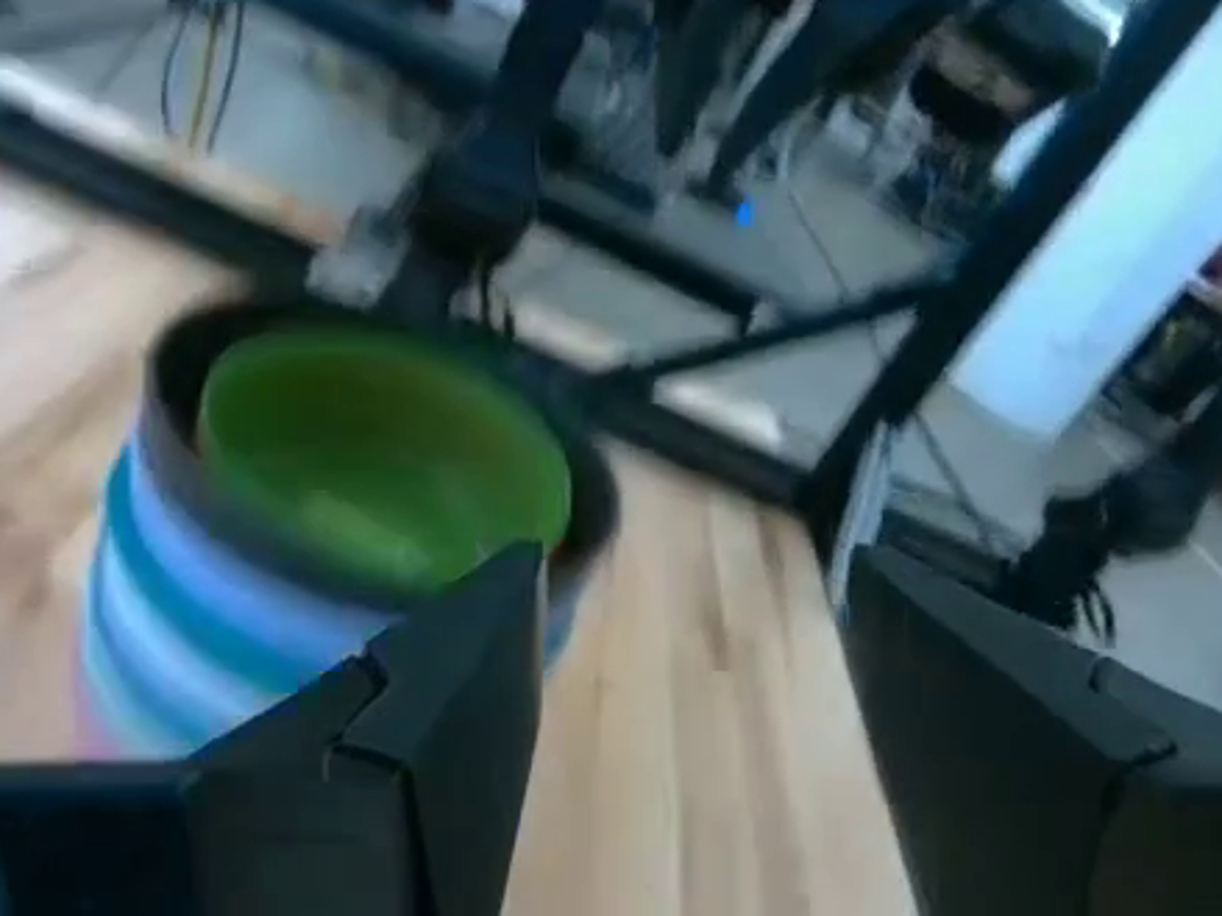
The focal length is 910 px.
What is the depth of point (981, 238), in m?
0.630
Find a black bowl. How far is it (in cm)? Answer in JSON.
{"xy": [210, 329], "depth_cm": 27.9}
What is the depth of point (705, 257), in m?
1.061
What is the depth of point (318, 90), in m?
3.385
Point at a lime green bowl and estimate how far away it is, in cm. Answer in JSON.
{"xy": [377, 446], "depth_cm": 33.3}
